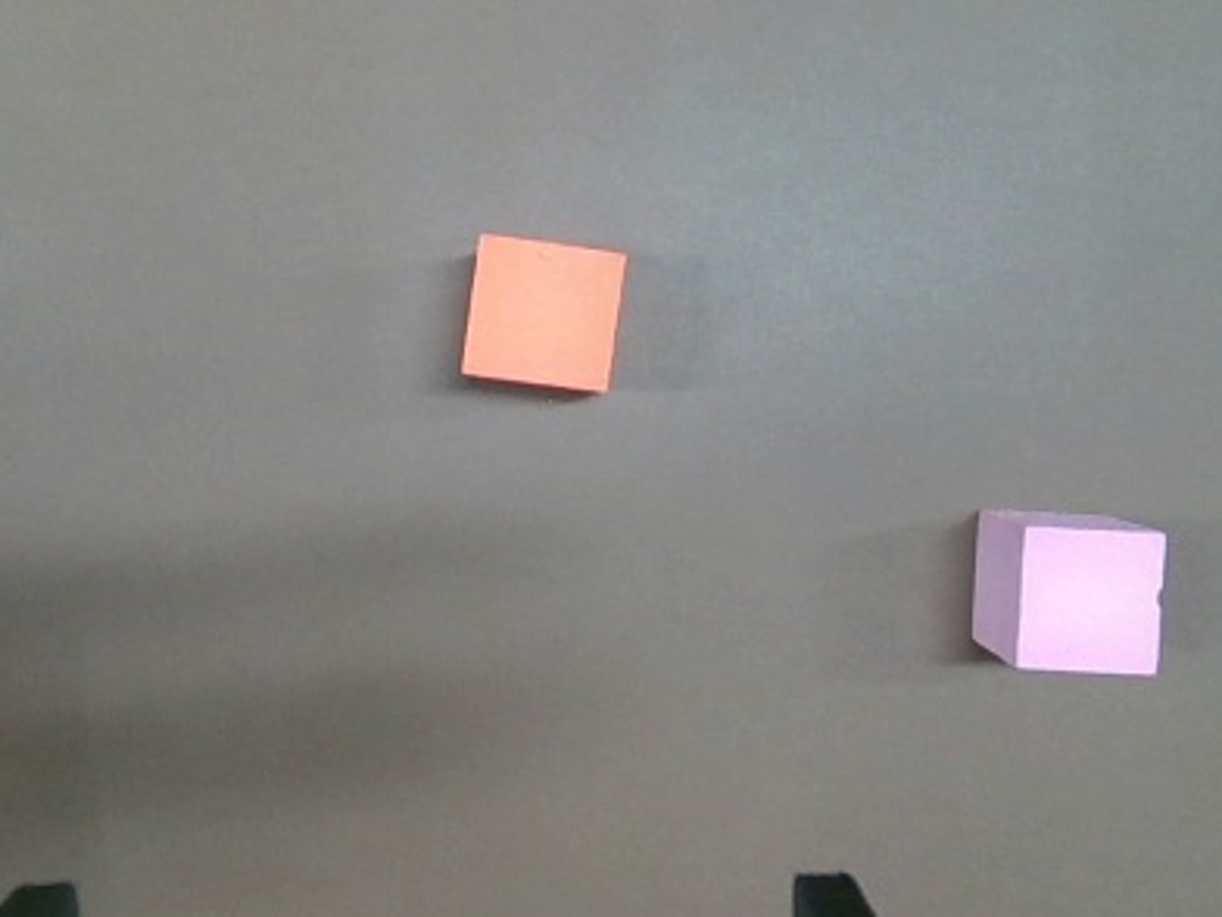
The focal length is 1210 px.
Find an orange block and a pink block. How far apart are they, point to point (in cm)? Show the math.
Orange block: at (547, 294), depth ≈ 50.5 cm
Pink block: at (1064, 587), depth ≈ 50.6 cm
Difference across the image ≈ 25.0 cm
Depth difference = 50.6 − 50.5 = 0.1 cm
Total distance = √(difference across the image² + depth difference²) = √(25.0² + 0.1²) = 25.0 cm
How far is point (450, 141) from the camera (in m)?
0.560
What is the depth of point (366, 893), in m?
0.585
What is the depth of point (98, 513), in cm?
57.6
